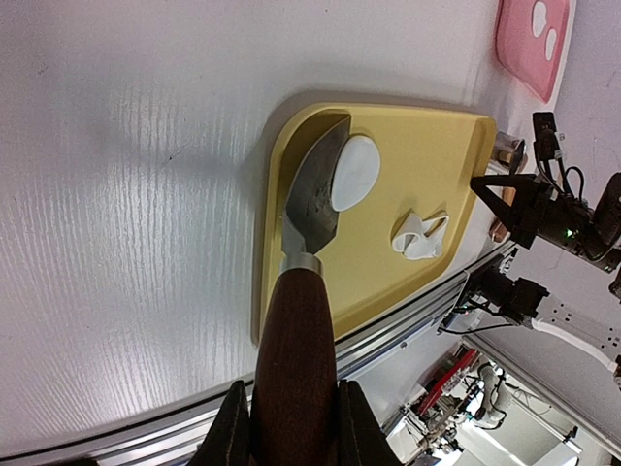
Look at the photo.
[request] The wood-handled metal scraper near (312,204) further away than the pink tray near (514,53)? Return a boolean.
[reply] false
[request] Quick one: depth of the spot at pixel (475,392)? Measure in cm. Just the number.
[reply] 264.3
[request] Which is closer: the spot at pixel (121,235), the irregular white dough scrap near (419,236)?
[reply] spot at pixel (121,235)
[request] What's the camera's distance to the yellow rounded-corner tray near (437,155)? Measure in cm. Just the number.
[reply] 29.5
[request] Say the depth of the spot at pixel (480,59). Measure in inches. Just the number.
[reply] 10.8
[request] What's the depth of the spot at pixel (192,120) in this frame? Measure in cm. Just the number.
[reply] 14.5
